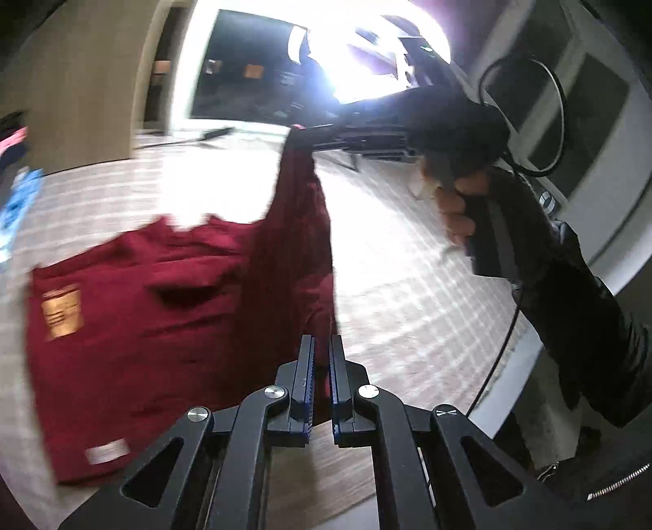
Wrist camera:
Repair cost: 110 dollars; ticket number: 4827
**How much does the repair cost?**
The repair costs 110 dollars.

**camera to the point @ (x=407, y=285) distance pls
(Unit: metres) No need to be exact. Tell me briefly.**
0.39 meters from the camera.

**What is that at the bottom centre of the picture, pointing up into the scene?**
It is a black two-jawed gripper.

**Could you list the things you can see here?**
I can see a dark red garment on a checked surface, two black gripper jaws, a hand holding a black device with a cable, a dark sleeve with a zip, and some blue material at the edge.

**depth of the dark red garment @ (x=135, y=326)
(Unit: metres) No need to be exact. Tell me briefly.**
Close to 0.19 meters.

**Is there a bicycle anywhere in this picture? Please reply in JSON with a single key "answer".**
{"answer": "no"}

